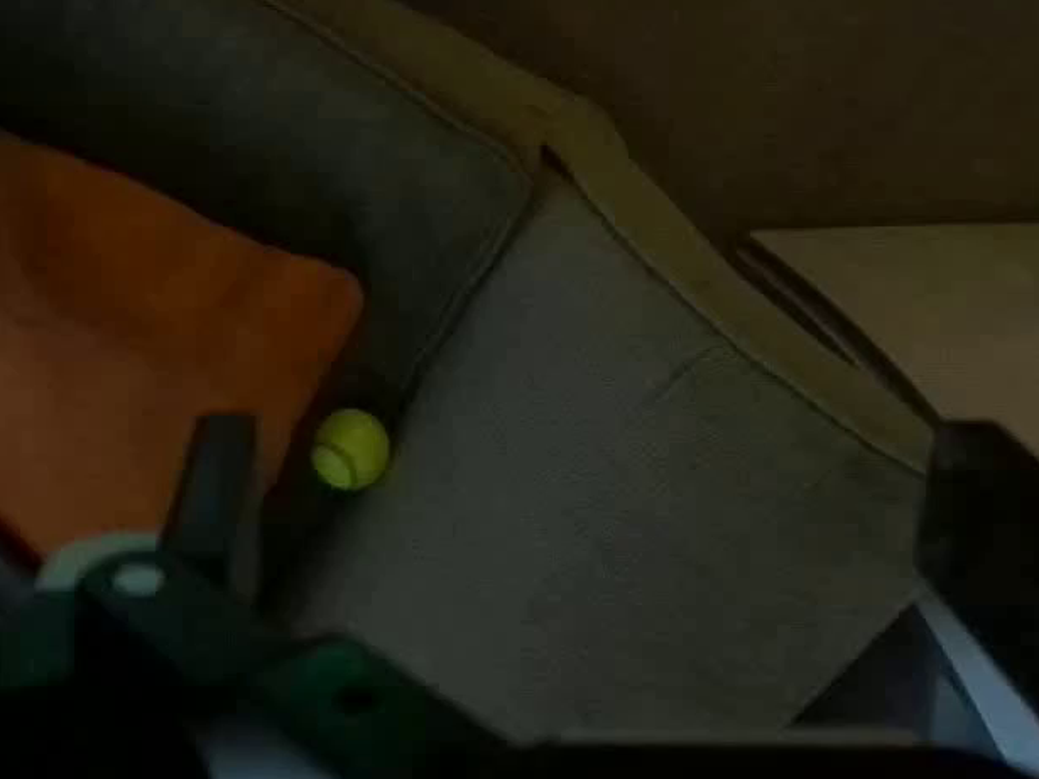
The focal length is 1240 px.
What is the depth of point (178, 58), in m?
0.913
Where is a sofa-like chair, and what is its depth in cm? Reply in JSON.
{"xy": [176, 34], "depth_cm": 90.7}
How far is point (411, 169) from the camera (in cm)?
93.7
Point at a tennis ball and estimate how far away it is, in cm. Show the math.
Position in the image: (350, 448)
Edge pixels: (350, 408), (350, 492)
Span in pixels = 492 - 408 = 84 px
Actual span: about 6.6 cm
Depth = focal length * actual span / span in pixels = 1240 * 6.6 / 84 = 97.4 cm
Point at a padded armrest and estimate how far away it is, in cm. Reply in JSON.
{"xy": [615, 389], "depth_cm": 82.1}
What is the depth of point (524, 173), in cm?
93.7
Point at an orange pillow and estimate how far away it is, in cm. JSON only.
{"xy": [26, 305], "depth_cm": 81.8}
